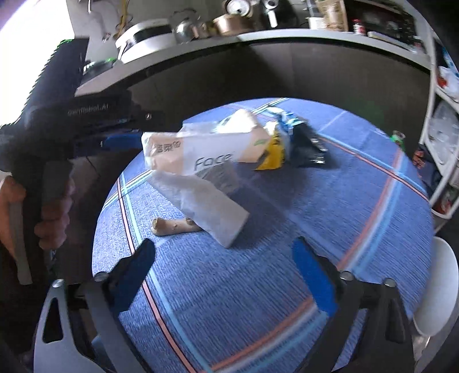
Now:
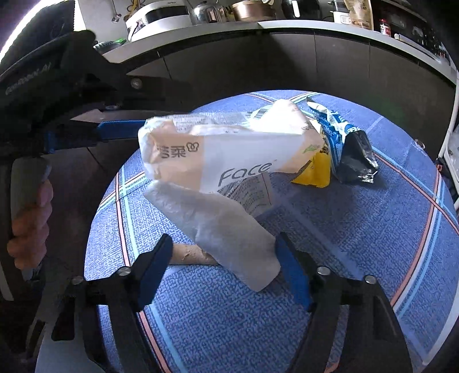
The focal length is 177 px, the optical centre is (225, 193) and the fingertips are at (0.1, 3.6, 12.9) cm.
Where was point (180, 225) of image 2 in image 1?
[171, 198]
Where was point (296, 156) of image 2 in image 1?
[249, 148]
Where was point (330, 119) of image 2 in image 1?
[285, 119]
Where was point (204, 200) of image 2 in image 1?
[185, 180]
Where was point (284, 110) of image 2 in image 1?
[241, 117]
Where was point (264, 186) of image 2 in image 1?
[230, 172]
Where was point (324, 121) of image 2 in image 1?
[281, 121]
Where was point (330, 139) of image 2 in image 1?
[284, 133]
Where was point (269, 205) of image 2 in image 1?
[235, 186]
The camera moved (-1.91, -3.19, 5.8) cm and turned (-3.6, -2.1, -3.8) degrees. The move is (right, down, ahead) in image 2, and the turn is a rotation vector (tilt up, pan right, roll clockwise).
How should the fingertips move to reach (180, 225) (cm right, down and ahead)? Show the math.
Match in image 1: (171, 198)
Lens distortion: small
Corrected for the turn = (171, 198) rotated by (3.6, 2.1, 3.8) degrees = (178, 184)
Disparity in y = 184 - 225 = -41 px
Pixels from centre = 184 - 193 = -9 px
Depth = (focal length * move down - pixels from centre * move ahead) / disparity = (177 * (-3.19) - (-9) * 5.8) / (-41) = (-564.63 - (-52.2)) / (-41) = -512.43 / (-41) = 12.5 cm
Right of the camera = (x - centre x) * depth / focal length = (180 - 225) * 12.5 / 177 = -3.2 cm
Down from the camera = (y - centre y) * depth / focal length = (225 - 193) * 12.5 / 177 = 2.3 cm
Offset = (right, down, depth) - fingertips = (-3.2, 2.3, 12.5) - (0.1, 3.6, 12.9) = (-3.3, -1.3, -0.4) cm
If I closed now, would that point be between the fingertips? maybe
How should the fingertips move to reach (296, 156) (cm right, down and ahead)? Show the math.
Match in image 1: (249, 148)
Lens distortion: too large to triangulate
Estimated depth ~ 13.0 cm
Right of the camera ~ 5.7 cm
Down from the camera ~ -2.9 cm
Offset = (right, down, depth) - fingertips = (5.7, -2.9, 13.0) - (0.1, 3.6, 12.9) = (5.6, -6.5, 0.1) cm
If I closed now, would that point be between the fingertips? no
